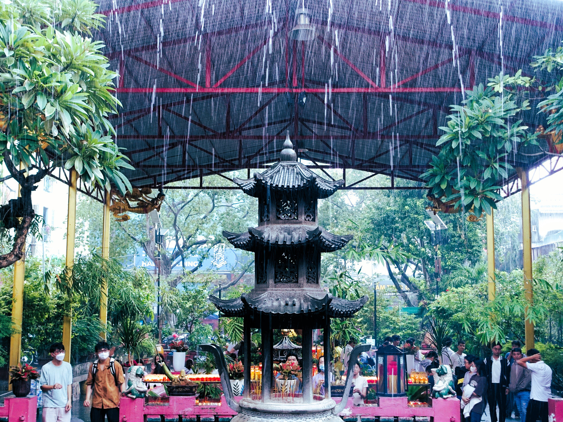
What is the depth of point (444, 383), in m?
6.559
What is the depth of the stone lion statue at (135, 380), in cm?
653.1
